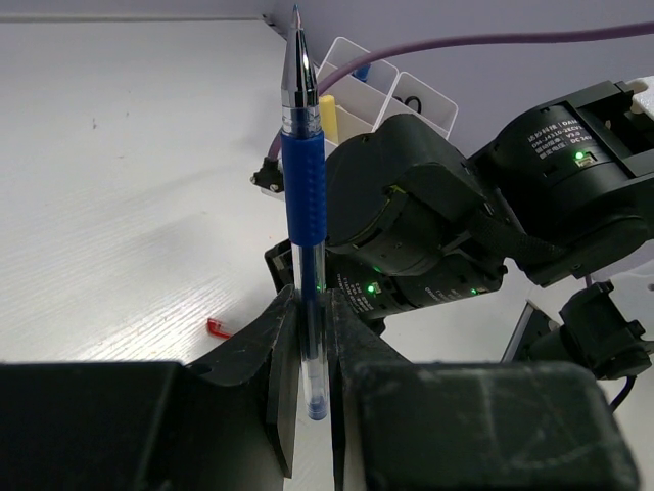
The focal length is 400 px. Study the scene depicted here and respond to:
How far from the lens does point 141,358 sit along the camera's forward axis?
1.005 feet

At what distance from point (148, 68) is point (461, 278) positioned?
522 millimetres

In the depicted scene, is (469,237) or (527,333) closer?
(469,237)

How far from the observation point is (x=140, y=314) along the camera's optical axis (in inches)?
12.87

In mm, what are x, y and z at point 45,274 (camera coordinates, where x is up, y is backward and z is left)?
(-19, -314, 226)

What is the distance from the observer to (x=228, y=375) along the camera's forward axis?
70 millimetres

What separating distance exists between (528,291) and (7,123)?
26.44 inches

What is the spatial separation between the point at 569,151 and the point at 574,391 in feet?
0.611

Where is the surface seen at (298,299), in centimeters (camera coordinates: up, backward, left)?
(-1.5, -12.4, 1.0)

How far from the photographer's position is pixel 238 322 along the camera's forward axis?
36.1cm

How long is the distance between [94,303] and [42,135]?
0.662 ft

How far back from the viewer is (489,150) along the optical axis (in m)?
0.219

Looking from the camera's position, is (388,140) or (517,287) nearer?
(388,140)

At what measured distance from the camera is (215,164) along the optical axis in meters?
0.476

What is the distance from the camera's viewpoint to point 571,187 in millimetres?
177

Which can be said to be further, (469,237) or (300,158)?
(469,237)

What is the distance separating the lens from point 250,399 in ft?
0.207

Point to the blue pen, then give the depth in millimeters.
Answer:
(305, 195), 98 millimeters
